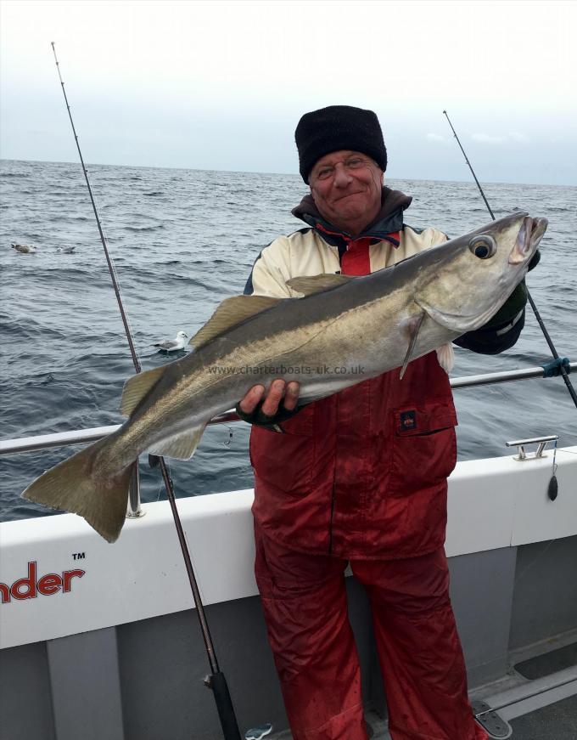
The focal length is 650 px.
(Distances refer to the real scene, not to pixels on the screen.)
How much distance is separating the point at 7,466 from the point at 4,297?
10278 millimetres

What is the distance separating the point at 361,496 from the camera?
275 cm

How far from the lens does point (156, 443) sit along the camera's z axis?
8.61ft

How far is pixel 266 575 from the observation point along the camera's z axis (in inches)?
118

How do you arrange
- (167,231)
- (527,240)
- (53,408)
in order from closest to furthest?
(527,240), (53,408), (167,231)

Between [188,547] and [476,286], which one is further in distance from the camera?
[188,547]

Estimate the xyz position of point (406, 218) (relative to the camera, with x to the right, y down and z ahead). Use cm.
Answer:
(616, -791, 3391)

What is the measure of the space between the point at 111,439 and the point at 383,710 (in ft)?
7.37

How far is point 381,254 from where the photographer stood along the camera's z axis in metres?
2.98

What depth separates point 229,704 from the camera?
8.16 ft

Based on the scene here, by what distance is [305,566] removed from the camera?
291 cm

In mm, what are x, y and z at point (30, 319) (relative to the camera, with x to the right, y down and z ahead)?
(-5843, -1151, 14633)

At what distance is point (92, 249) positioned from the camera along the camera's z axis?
78.7 ft

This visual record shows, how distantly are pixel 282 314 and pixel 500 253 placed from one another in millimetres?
840

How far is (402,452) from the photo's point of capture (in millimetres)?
2723

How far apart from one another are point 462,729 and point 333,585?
0.85 meters

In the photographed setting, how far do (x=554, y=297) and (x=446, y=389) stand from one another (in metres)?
16.4

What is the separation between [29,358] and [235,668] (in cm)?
971

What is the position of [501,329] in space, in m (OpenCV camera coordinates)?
(0.88, -0.17, 2.68)

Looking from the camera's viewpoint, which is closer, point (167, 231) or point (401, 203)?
point (401, 203)

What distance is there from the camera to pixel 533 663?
3900mm

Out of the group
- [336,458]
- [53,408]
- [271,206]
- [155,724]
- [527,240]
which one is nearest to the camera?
[527,240]

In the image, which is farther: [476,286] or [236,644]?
[236,644]
